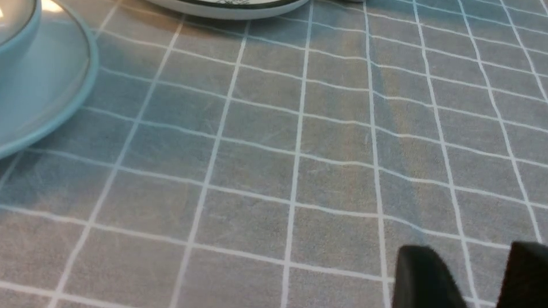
Q: I want to know how far the spot at 97,117 is from the camera. Tell me briefly.
A: Around 306 mm.
Q: Tell me the distance between the spot at 97,117 and the spot at 526,166. Tell me briefly.
A: Looks like 279 mm.
Q: Can you tell how far the spot at 526,166 is from the camera? Tell me briefly.
A: Approximately 352 mm.
Q: If I'm looking through this camera, how far away is the spot at 512,139? Answer in a sentence.
A: That's 371 mm.
Q: Give the depth of the spot at 465,222 relative to the camera. Tell me briefly.
A: Somewhere near 303 mm.
